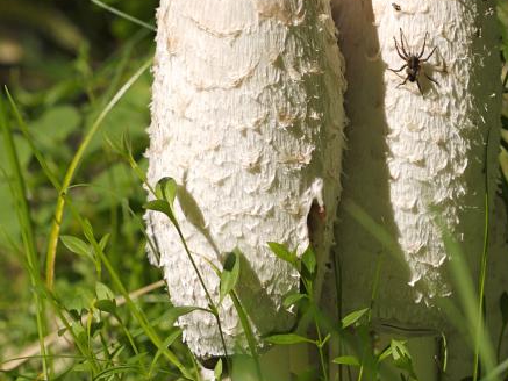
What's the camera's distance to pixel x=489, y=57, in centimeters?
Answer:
Approximately 44.8 centimeters.
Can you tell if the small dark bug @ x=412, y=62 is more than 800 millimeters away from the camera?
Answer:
Nope.
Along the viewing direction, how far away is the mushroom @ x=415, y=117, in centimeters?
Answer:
Approximately 44.2 centimeters.
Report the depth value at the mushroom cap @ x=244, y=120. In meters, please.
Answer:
Approximately 0.425 meters.
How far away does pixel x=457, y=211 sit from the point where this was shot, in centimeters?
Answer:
Approximately 45.1 centimeters.
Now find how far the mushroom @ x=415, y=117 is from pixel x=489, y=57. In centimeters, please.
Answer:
Approximately 2.9 centimeters.
